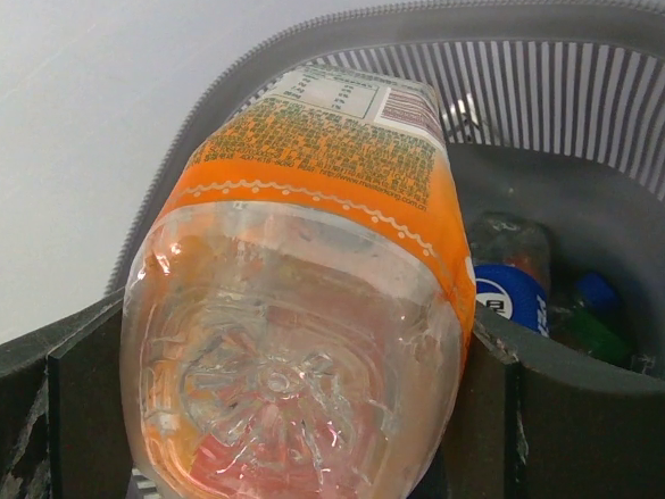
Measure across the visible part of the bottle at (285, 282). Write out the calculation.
Physical size: about 7.5 cm
Endpoints: (129, 282), (473, 282)
Size in pixels = 473 - 129 = 344 px
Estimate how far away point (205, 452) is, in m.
0.104
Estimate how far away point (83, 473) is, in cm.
9.2
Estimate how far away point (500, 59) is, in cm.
23.2
